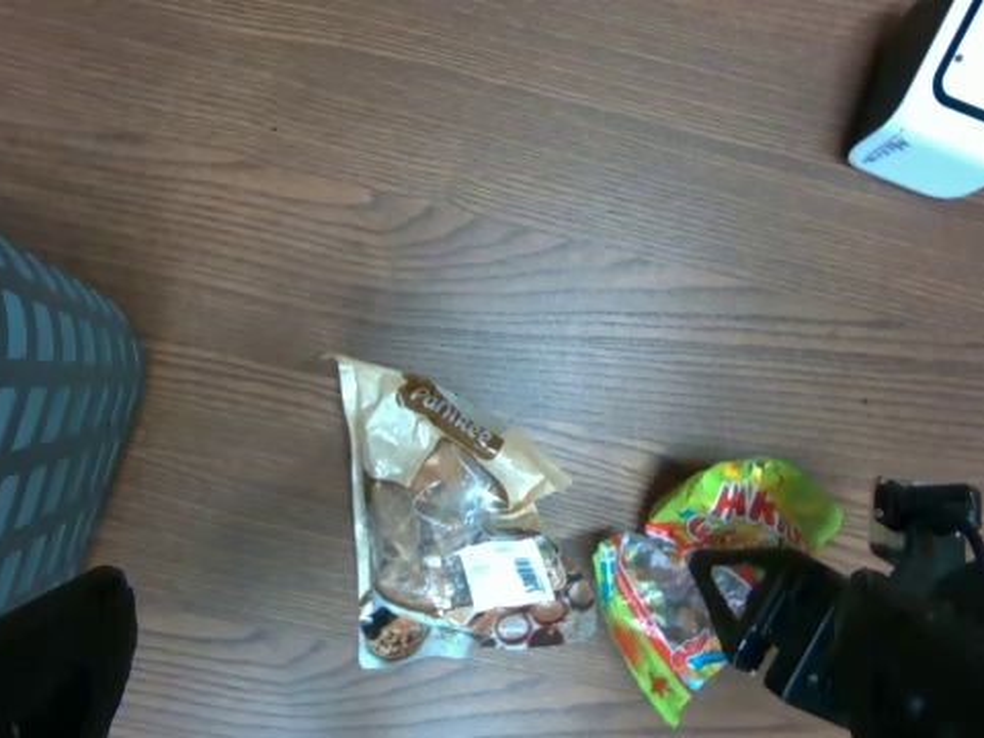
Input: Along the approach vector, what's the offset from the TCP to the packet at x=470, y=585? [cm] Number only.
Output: 22.5
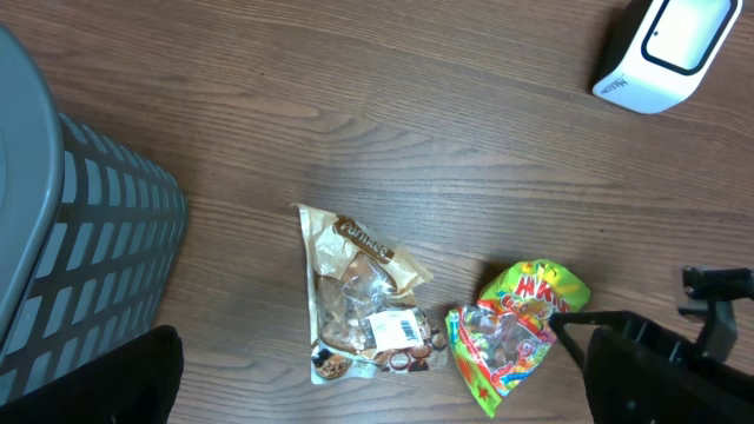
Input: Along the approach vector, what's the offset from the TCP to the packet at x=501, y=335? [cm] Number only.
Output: 23.4
